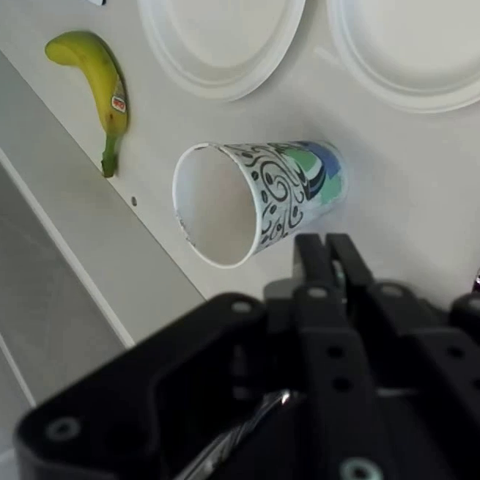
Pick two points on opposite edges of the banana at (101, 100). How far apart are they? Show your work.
Real size ≈ 14.1 cm
Endpoints: (68, 31), (121, 141)
Apparent size = √((121 - 68)² + (141 - 31)²) = 122 px
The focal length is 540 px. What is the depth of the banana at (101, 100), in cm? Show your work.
Distance from the camera = focal length · real size / apparent size = 540 · 14.1 / 122 = 62.4 cm
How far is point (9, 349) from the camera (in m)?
0.492
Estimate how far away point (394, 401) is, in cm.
9.4
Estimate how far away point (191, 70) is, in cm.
50.2
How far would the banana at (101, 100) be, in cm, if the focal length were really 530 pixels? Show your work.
Distance from the camera = focal length · real size / apparent size = 530 · 14.1 / 122 = 61.3 cm
